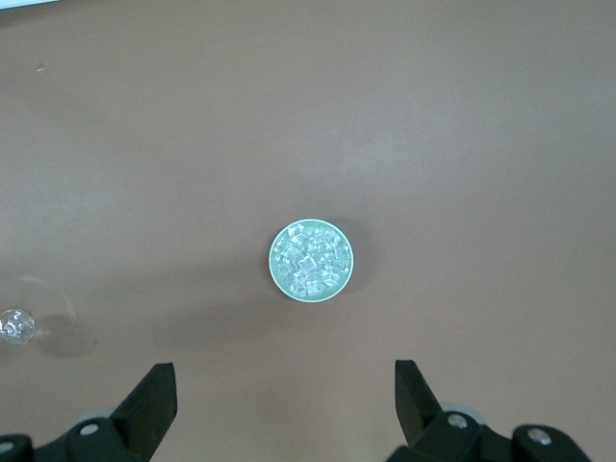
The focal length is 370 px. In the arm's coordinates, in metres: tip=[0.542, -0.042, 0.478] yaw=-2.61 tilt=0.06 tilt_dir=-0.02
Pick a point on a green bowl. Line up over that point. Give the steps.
Green bowl: pixel (311, 252)
Spot straight below the gripper: (315, 246)
Offset right in the image ≈ -0.007 m
Offset up in the image ≈ -0.011 m
Image right, in the arm's axes = (cos(yaw), sin(yaw)) = (cos(-2.61), sin(-2.61)) = (-0.862, -0.507)
Image up, in the arm's axes = (-sin(yaw), cos(yaw)) = (0.507, -0.862)
Move = offset right · image right + offset up · image up = -0.007 · (-0.862, -0.507) + (-0.011) · (0.507, -0.862) = (0.000, 0.013) m
New position = tip + move = (0.542, -0.042) + (0.000, 0.013) = (0.542, -0.029) m
Length of the move = √(0.000² + 0.013²) = 0.013 m
Already lined up (within 0.02 m)? 0.013 < 0.02, so yes
